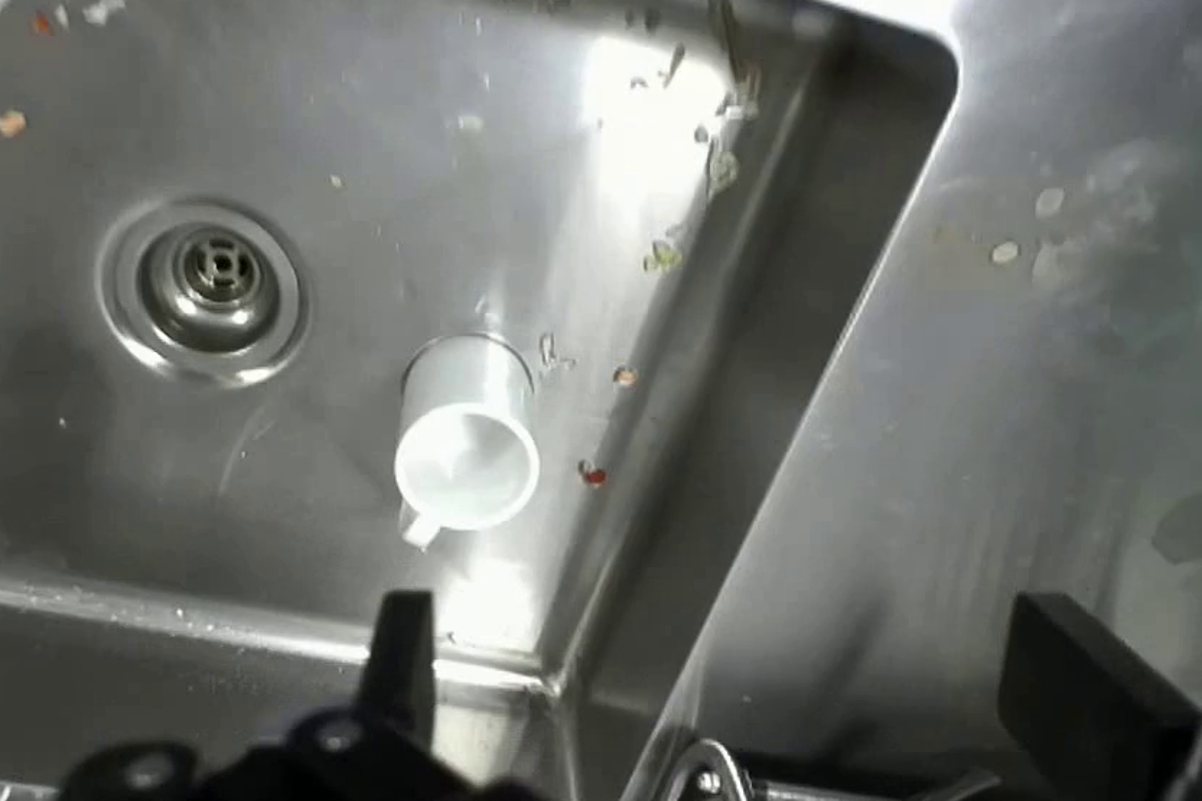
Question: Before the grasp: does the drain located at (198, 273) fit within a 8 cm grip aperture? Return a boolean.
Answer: False

